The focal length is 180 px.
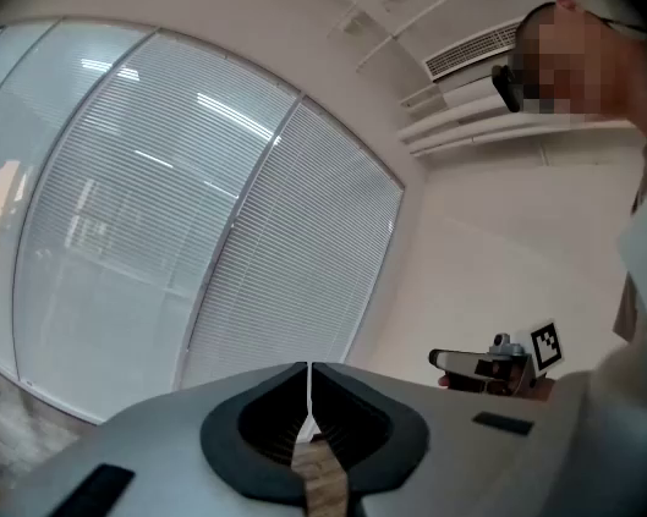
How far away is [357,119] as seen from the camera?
4.159 feet

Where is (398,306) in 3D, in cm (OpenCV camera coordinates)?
(66.0, 41.1, 154.7)

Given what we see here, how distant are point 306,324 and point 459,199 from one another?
167.3 centimetres

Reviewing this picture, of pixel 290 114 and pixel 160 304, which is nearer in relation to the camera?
pixel 160 304

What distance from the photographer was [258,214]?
95.0 cm

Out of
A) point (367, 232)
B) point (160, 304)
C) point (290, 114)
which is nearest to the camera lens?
point (160, 304)

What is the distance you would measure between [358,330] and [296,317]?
586 millimetres

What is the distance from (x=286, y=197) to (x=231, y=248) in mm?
425

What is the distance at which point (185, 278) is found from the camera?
75.5 centimetres

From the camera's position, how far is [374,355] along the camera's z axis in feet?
4.908

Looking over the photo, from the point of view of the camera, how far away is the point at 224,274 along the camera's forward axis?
0.866 m

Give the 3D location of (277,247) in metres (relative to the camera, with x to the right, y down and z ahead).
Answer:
(-0.261, -0.064, 1.019)

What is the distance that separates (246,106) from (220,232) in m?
0.753

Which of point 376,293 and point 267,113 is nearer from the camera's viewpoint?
point 267,113

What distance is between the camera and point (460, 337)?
107.1 cm

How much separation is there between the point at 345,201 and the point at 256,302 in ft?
2.886

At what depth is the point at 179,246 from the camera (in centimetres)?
73.6

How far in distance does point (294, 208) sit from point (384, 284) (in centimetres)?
97.3

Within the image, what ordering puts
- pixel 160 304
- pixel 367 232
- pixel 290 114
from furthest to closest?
1. pixel 367 232
2. pixel 290 114
3. pixel 160 304

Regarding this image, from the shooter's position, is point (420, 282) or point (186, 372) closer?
point (186, 372)

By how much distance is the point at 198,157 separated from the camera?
0.756m

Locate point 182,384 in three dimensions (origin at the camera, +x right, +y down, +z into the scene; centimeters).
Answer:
(-77.5, 69.5, 72.3)

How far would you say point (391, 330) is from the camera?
1.486 metres
